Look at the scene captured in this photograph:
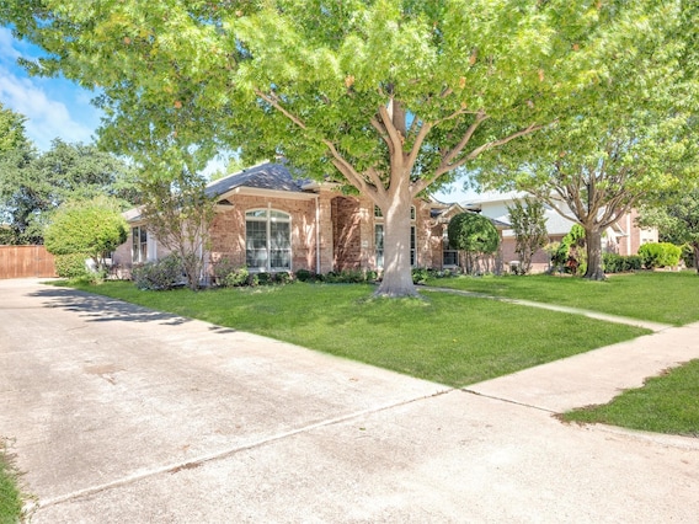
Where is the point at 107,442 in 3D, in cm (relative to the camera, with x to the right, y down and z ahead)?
(-202, 151, 401)

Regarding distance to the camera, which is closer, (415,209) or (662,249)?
(415,209)

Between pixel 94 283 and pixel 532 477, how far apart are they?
2198 centimetres

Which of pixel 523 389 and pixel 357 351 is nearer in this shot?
pixel 523 389

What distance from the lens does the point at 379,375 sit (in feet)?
20.1

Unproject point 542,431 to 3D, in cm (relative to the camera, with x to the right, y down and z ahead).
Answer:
(172, 151, 422)

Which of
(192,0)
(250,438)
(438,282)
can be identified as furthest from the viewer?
(438,282)

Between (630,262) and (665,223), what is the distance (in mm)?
5713

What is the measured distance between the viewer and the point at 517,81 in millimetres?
8687

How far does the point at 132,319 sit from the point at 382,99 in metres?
7.48

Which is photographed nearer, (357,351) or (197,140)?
(357,351)

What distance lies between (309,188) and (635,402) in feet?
54.6

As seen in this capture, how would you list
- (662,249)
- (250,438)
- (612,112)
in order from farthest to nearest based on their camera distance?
(662,249) > (612,112) > (250,438)

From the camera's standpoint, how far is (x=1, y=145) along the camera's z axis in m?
33.3

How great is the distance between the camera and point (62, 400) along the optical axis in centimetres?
515

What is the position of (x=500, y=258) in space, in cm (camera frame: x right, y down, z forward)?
(829, -17, 2610)

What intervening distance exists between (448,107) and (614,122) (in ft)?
19.8

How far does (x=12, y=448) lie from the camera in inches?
153

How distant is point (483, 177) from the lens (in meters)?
20.0

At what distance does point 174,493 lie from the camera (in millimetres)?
3133

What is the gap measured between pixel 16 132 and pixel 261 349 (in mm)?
37593

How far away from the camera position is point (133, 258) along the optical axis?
2445 cm

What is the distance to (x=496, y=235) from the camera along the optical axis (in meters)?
23.4
